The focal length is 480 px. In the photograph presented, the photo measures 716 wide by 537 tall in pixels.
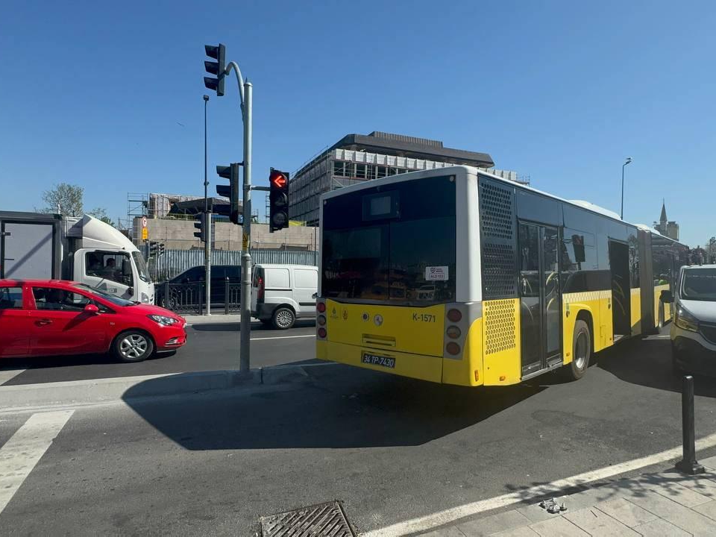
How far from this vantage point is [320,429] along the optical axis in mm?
5642

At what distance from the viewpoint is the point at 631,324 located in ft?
34.8

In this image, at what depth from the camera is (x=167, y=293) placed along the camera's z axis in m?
18.3

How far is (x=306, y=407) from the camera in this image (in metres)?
6.52

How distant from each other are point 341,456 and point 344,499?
89 centimetres

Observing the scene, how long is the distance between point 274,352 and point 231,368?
197 centimetres

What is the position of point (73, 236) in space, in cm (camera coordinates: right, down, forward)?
(-777, -89, 1375)

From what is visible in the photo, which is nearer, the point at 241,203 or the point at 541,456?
the point at 541,456

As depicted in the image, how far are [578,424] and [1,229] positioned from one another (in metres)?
12.9

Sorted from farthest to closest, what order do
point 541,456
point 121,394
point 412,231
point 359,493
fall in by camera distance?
point 121,394
point 412,231
point 541,456
point 359,493

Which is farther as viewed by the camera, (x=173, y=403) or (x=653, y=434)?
(x=173, y=403)

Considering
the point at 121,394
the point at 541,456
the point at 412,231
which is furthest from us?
the point at 121,394

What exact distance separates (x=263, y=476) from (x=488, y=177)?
13.4 ft

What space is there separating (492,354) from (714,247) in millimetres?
84956

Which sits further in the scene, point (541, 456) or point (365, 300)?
point (365, 300)

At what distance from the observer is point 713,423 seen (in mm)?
5727

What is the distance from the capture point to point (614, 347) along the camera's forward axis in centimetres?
1149

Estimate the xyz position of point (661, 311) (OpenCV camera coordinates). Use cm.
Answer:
(878, 124, 1355)

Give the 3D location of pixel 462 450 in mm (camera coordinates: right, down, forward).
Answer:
(1087, 1894, 4982)

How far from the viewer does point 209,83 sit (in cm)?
908

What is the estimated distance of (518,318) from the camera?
6040mm

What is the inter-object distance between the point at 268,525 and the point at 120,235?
13.4 m

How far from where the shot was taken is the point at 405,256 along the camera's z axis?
5976mm
